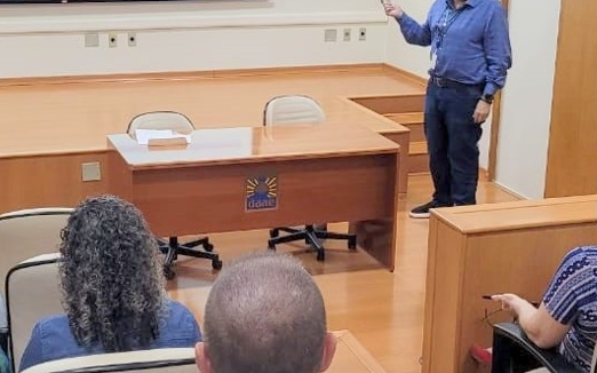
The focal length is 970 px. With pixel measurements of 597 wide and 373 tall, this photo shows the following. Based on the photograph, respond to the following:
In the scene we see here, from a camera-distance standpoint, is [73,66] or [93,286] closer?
[93,286]

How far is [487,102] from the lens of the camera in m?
5.40

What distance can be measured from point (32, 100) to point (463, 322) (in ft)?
15.4

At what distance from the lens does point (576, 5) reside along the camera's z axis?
5.68 metres

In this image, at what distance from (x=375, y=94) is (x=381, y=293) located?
2.83 m

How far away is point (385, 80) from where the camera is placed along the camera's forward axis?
7.97 m

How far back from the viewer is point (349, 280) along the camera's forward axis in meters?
5.02

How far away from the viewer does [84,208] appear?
2.21 metres

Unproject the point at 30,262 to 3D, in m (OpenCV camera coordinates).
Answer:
(-0.74, 0.21, 2.72)

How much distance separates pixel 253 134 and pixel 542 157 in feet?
6.83

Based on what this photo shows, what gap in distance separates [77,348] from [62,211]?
133 centimetres

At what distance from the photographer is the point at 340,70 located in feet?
27.4

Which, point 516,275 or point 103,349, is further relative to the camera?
point 516,275

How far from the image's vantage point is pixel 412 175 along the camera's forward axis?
6.93 metres

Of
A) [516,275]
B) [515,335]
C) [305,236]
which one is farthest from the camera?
[305,236]

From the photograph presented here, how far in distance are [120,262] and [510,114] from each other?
486 cm

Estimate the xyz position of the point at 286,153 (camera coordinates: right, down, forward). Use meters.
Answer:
(-0.06, -0.16, 4.83)

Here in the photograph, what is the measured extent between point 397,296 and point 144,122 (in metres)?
1.63

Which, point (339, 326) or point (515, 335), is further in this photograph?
point (339, 326)

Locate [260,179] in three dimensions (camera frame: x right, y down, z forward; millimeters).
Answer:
(-188, -36, 4853)

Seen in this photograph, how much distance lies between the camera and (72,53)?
762 centimetres

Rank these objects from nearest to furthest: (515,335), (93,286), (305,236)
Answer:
(93,286) < (515,335) < (305,236)

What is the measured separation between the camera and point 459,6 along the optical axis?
5.44 meters
